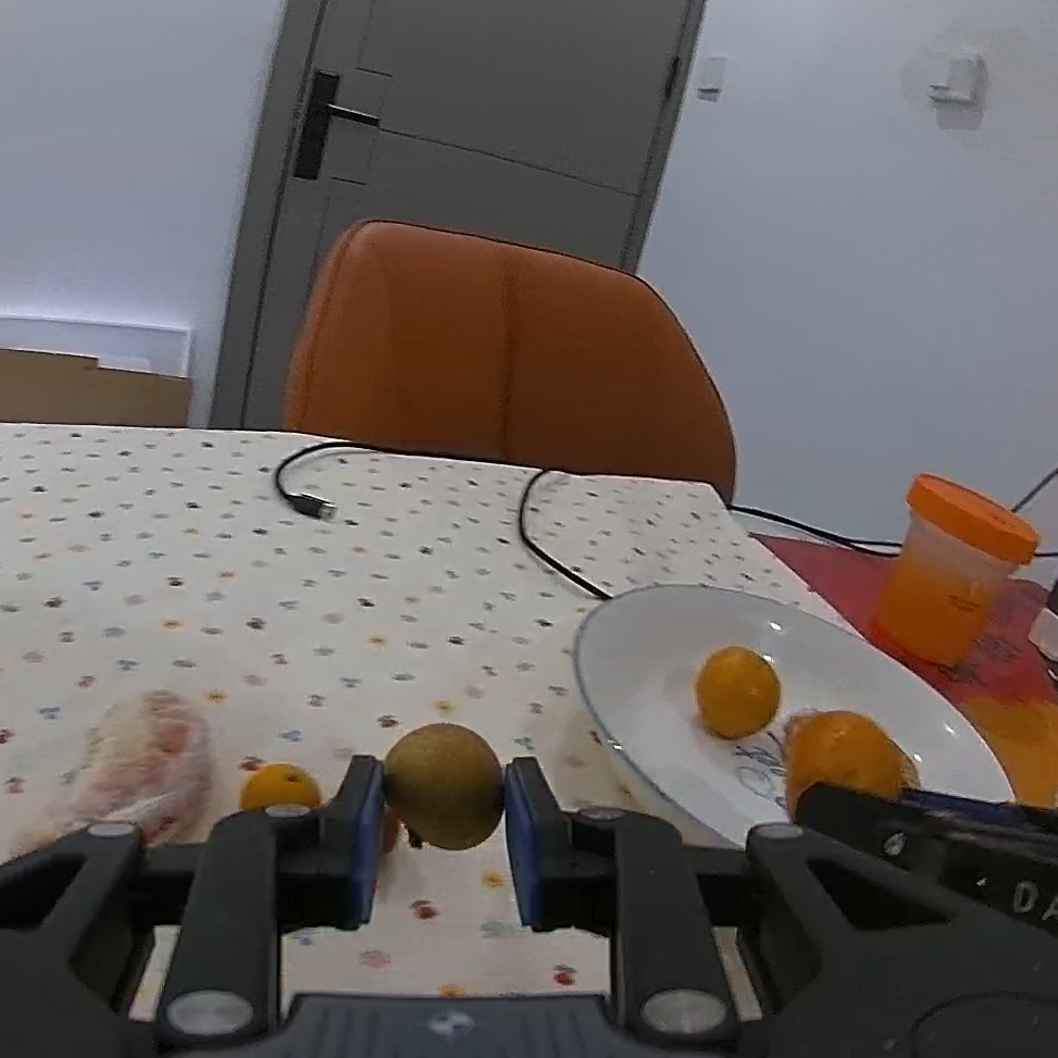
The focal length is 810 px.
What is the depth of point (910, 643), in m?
0.49
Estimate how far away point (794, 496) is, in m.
1.26
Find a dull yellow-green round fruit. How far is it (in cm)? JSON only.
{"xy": [442, 773], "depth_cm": 14.4}
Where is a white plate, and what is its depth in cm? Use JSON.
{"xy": [640, 650], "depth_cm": 35.0}
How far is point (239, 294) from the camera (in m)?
1.56
